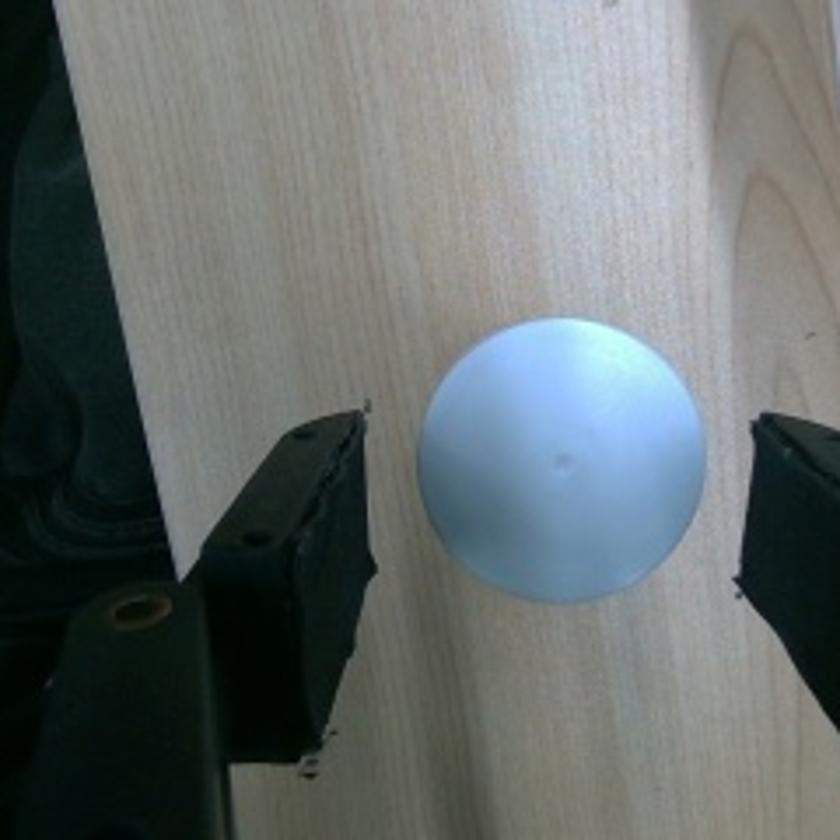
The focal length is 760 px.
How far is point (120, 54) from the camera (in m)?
0.15
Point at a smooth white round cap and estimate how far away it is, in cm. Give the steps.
Position in the image: (561, 432)
Opposite edges: (421, 460), (705, 460)
Size in pixels = 705 - 421 = 284 px
True size ≈ 4.0 cm
Distance from the camera = focal length * true size / size in pixels = 760 * 4.0 / 284 = 10.7 cm
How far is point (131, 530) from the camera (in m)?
0.26
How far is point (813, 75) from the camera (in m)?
0.15
